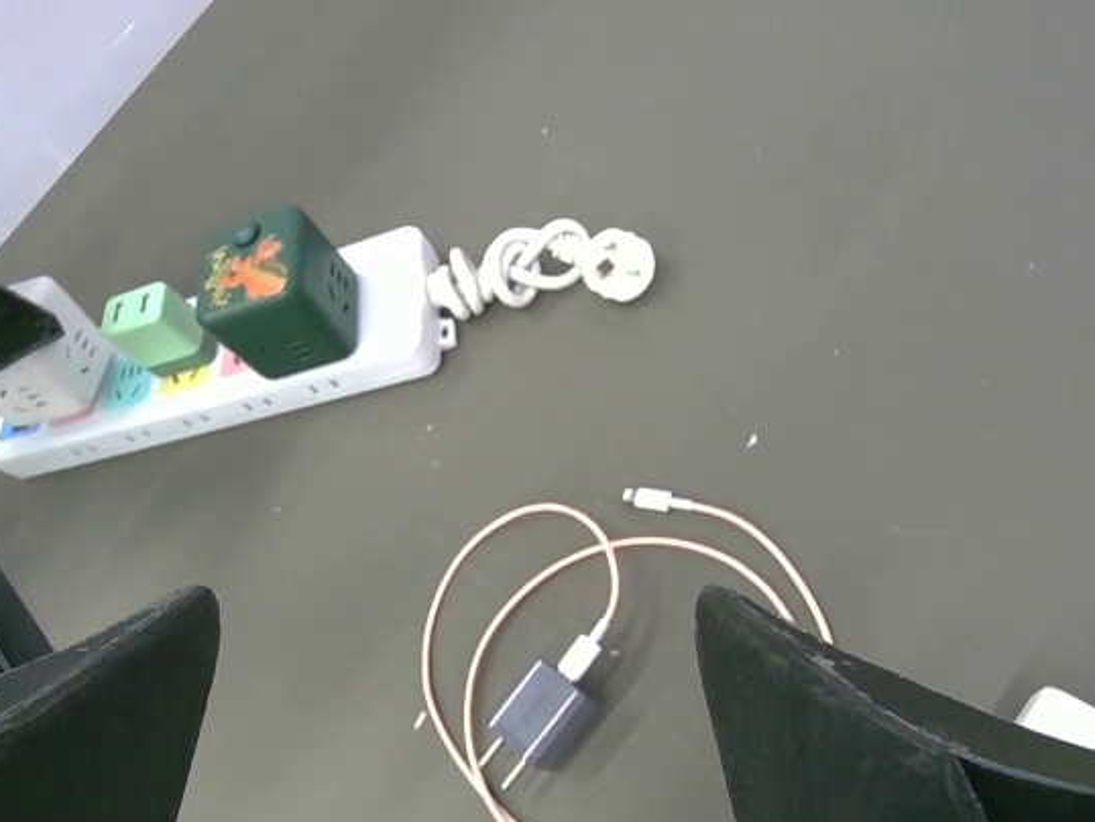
Would pulling the dark green cube at (277, 265) to the left bring it closer to the centre of the photo?
Answer: No
Seen from the camera, does reaching the dark green cube at (277, 265) from its right put the hand between the plug and the dark green cube at (277, 265)?
Answer: Yes
